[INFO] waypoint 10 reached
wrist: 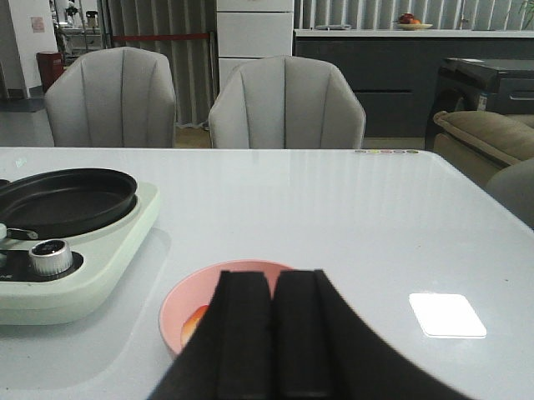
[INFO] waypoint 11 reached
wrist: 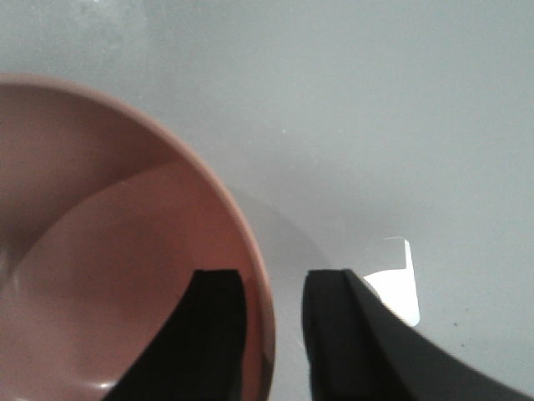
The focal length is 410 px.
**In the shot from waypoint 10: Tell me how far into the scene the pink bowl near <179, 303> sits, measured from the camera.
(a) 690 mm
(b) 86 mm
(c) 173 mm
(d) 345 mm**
d

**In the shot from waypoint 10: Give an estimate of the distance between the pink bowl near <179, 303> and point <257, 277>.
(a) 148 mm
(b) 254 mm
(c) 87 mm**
b

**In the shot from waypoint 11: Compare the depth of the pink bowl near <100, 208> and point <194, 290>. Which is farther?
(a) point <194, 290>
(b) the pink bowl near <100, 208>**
b

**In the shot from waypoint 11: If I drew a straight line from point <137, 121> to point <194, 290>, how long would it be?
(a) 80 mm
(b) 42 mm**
a

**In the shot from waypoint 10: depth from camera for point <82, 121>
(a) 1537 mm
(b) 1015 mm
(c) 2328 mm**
a

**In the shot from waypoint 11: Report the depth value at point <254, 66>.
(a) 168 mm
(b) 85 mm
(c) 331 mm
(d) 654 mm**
a

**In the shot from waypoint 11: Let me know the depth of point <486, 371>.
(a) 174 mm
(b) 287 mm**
a

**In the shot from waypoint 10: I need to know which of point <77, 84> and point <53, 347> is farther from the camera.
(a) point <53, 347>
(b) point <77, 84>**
b

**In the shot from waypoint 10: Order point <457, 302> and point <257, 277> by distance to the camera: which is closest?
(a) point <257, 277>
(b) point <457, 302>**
a

